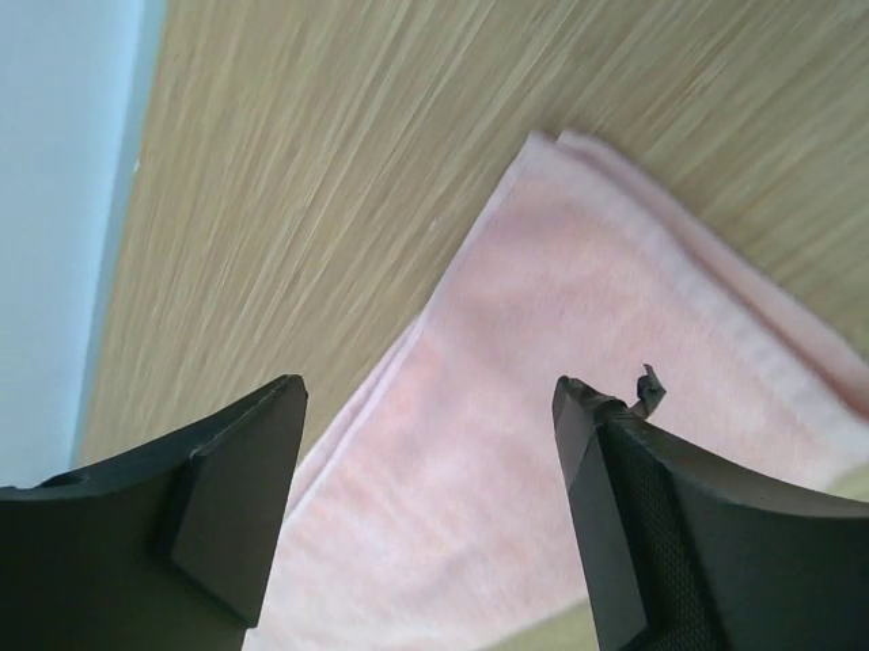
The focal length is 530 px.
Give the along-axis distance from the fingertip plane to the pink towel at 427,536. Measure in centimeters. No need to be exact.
4 centimeters

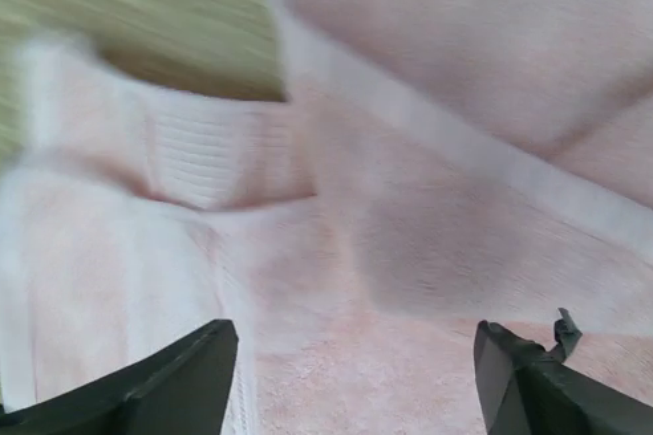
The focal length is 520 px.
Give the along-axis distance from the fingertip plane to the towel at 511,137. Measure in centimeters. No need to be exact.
8 centimeters

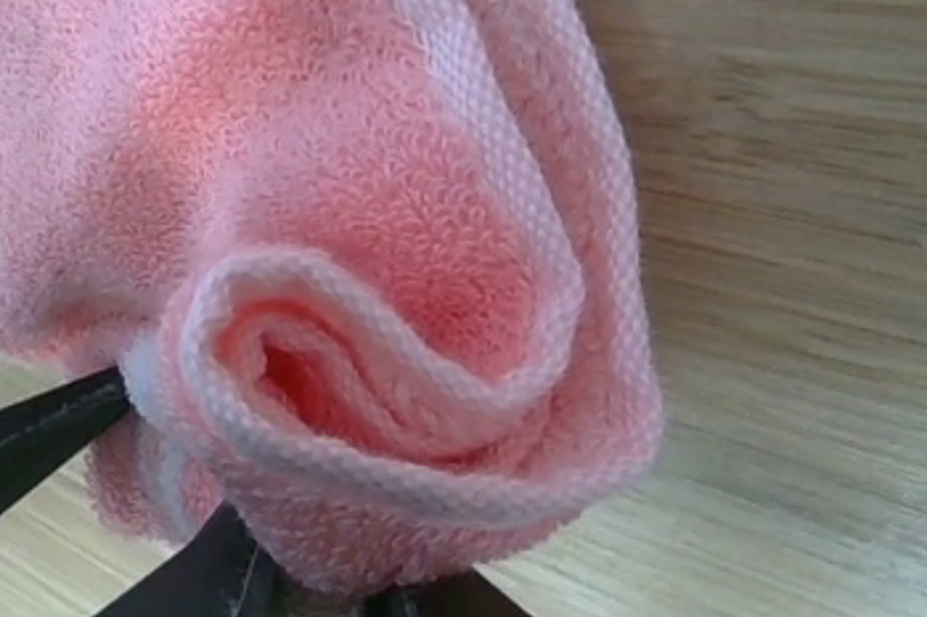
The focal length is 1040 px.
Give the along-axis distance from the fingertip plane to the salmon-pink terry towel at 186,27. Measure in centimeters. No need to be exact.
3 centimeters

